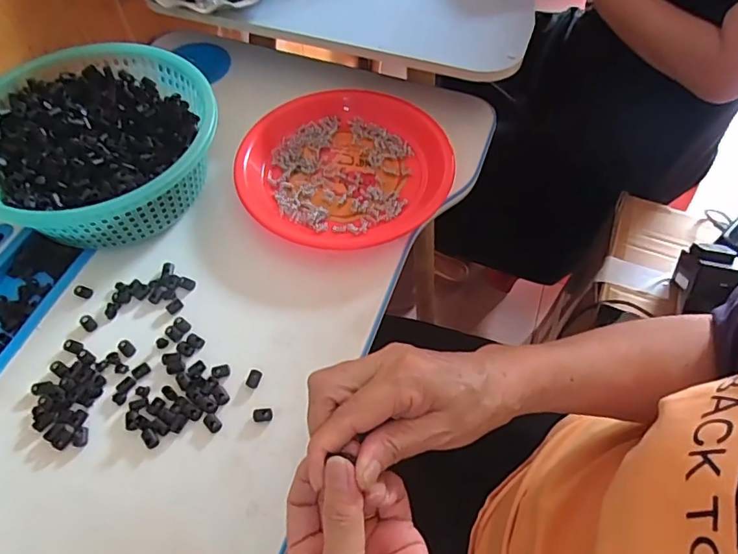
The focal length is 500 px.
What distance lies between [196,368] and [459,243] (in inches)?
28.29

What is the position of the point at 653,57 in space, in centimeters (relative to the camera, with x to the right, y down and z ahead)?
(37.2, -28.7, 65.3)

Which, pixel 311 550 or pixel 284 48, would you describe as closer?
pixel 311 550

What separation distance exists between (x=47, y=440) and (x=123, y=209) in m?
0.205

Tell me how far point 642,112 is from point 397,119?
0.477 metres

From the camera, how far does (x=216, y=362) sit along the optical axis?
0.443 meters

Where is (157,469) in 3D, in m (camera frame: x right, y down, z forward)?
(-0.169, 0.155, 0.400)

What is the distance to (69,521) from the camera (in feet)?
1.264

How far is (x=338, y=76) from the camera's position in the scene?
68.6 cm

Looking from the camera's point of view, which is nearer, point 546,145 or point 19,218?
point 19,218

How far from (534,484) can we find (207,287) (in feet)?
1.122

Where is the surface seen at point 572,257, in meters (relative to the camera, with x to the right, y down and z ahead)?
(0.419, -0.039, 1.023)

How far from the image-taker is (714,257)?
638 mm

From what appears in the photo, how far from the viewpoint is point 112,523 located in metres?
0.383

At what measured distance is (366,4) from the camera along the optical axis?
65.6 cm

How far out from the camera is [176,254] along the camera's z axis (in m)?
0.504

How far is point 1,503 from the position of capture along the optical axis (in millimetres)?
395

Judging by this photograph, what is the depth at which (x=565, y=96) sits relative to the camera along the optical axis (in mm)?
880

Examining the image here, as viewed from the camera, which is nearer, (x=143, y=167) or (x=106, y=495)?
(x=106, y=495)

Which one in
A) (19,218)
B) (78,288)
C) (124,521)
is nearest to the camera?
(124,521)

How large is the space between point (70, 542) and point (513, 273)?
3.026 feet

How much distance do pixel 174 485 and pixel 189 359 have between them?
104 mm

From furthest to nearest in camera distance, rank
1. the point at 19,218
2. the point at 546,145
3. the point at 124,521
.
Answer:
1. the point at 546,145
2. the point at 19,218
3. the point at 124,521
